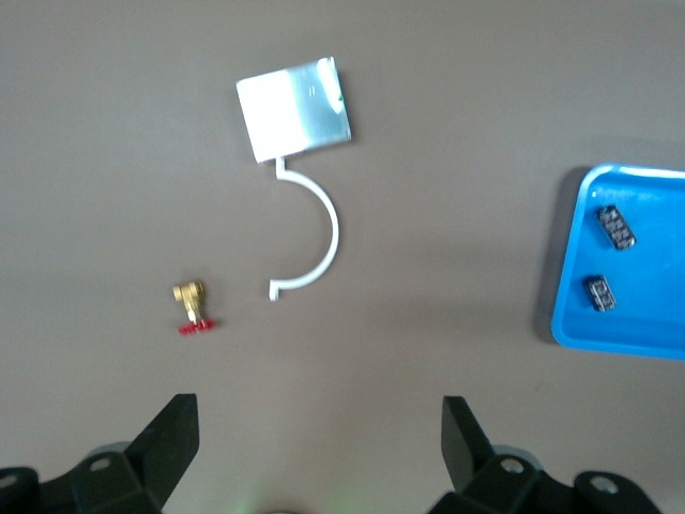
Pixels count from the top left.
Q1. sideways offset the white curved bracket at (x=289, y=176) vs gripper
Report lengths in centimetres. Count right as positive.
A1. -6.7

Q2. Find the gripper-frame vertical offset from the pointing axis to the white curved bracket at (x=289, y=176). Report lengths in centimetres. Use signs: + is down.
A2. -14.2

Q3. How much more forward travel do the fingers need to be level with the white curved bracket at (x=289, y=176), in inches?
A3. 16.2

